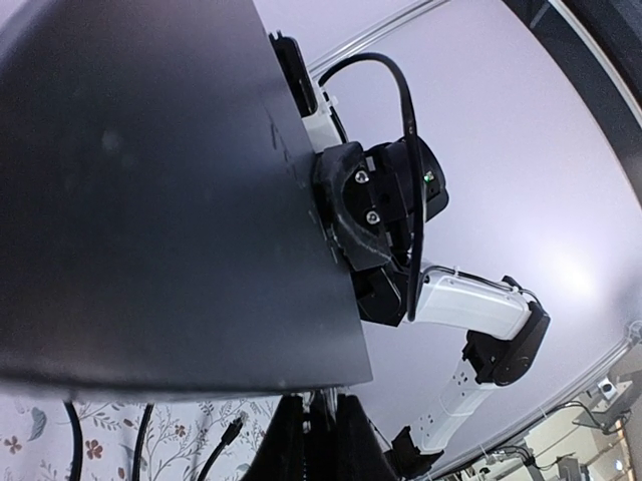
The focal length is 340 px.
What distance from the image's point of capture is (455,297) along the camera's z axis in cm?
32.0

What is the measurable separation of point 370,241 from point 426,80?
0.729m

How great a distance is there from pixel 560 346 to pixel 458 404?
46.4cm

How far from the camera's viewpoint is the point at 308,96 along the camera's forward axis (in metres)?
0.186

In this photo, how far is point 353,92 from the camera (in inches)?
29.92

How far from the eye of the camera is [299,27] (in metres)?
0.703

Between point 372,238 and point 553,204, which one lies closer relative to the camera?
point 372,238

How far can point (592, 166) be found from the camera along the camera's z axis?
660 millimetres

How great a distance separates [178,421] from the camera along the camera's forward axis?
28.9cm

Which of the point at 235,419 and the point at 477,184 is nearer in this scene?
the point at 235,419

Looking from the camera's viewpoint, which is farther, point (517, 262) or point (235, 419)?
point (517, 262)

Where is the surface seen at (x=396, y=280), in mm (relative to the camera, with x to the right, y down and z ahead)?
(65, 37, 278)

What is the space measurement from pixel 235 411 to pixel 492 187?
0.684 metres

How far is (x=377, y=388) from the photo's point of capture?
2.495 feet

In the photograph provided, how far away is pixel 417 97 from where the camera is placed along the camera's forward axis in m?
0.737

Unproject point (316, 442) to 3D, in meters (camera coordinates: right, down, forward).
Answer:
(0.000, 0.047, 0.068)

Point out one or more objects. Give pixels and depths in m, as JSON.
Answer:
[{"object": "plug", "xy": [323, 401], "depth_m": 0.087}]

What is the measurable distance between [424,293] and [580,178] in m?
0.685
